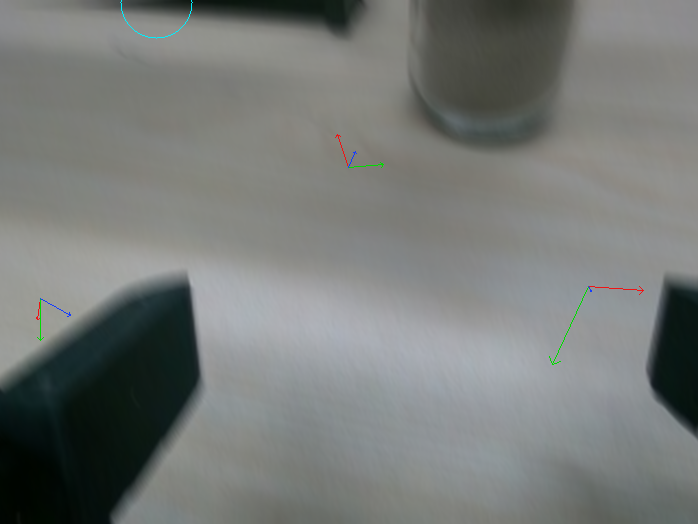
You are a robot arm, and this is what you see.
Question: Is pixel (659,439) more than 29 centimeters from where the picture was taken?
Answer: Nope

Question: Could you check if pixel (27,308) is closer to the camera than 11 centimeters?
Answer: Nope

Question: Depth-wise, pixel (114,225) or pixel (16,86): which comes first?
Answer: Pixel (114,225)

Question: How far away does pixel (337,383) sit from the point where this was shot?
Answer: 16.3 centimeters

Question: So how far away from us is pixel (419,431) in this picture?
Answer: 15.1 centimeters

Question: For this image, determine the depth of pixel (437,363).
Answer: 16.4 centimeters

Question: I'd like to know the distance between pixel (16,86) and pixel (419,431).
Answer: 31.2 centimeters

